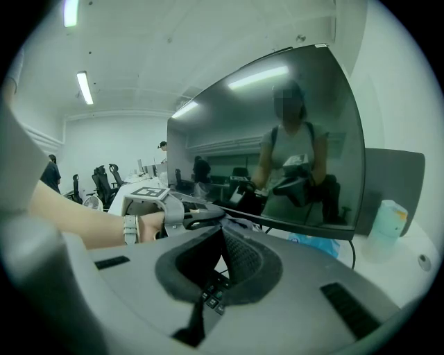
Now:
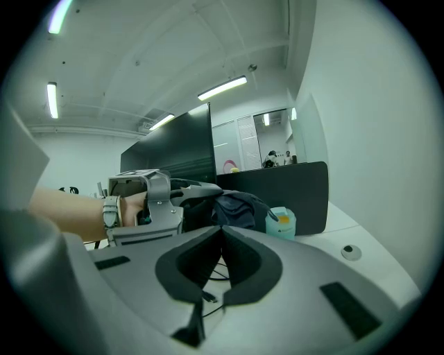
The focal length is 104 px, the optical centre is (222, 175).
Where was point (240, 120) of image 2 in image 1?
hidden
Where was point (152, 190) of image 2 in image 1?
moved
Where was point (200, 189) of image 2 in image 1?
moved
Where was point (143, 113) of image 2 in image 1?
[181, 91]
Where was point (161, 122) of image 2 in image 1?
hidden
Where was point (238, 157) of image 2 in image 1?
hidden
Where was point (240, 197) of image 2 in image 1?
moved
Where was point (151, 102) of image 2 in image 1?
[189, 79]
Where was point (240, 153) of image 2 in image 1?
hidden
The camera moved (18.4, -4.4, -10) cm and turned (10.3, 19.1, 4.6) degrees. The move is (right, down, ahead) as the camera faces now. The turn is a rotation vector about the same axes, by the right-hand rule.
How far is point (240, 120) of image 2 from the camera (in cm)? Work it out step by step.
Same point in image 1: hidden, so can't triangulate
Depth by eye ≈ 252.0 cm
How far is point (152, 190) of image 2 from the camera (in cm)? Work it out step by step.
Same point in image 1: it moved, so can't triangulate
Depth by eye ≈ 11.3 cm
